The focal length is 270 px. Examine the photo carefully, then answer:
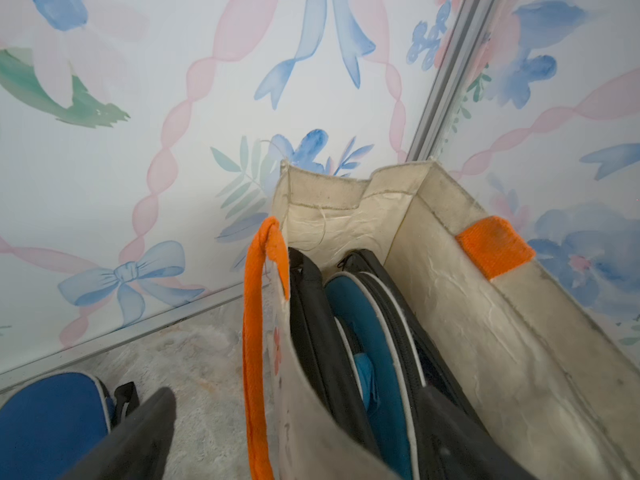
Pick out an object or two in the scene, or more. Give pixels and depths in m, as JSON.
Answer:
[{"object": "teal case", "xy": [381, 353], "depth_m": 0.199}]

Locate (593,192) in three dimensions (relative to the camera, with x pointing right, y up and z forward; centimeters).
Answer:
(33.8, 5.5, 36.5)

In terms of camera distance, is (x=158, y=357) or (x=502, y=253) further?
(x=158, y=357)

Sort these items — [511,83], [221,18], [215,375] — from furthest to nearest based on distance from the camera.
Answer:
[511,83] → [215,375] → [221,18]

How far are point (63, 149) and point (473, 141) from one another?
53.8 cm

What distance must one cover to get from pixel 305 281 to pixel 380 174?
0.340 ft

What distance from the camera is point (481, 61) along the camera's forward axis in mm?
424

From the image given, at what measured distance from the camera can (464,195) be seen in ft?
0.738

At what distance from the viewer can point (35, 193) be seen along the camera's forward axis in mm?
230

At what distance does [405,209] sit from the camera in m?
0.259

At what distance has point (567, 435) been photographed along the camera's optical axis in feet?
0.566

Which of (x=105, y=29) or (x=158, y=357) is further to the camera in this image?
(x=158, y=357)

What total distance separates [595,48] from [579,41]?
1.8cm

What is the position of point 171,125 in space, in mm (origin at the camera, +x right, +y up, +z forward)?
(-154, 111, 268)

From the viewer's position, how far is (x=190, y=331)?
0.365 metres

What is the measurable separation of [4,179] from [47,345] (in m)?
0.216

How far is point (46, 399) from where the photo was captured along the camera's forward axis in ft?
0.826

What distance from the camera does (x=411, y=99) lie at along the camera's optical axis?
0.449m
